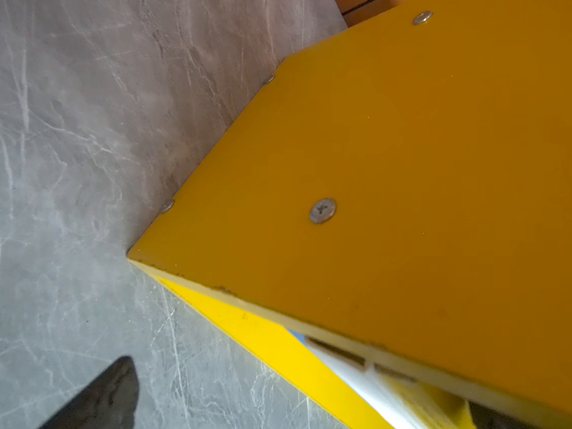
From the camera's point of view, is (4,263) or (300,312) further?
(4,263)

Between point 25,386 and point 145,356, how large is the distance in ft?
0.189

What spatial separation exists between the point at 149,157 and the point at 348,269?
167 mm

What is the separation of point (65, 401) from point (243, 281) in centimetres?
14.1

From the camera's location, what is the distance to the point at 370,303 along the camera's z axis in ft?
0.290

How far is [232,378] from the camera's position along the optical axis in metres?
0.267

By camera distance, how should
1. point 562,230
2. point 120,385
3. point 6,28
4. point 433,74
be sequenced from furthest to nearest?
point 6,28 → point 433,74 → point 120,385 → point 562,230

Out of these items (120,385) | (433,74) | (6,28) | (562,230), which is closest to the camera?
(562,230)

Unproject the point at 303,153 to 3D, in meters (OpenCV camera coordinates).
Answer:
(0.009, -0.028, 0.160)

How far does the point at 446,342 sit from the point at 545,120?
2.52 inches

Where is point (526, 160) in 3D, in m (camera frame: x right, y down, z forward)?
(0.063, -0.013, 0.084)

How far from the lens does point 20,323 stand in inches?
7.17

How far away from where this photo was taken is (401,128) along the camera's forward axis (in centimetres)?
12.5

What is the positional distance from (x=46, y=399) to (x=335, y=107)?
0.673ft

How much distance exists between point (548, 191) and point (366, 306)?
50 mm

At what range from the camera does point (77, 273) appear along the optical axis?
19.7 cm

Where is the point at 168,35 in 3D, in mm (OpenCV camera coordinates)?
(-79, -113, 223)

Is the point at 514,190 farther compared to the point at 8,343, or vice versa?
the point at 8,343

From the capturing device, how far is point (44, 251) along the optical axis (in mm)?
187

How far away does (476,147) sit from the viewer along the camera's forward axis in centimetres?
9.7

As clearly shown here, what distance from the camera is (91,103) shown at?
19.7cm

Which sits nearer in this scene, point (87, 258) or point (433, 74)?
point (433, 74)

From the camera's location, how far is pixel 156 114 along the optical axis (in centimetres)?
22.1
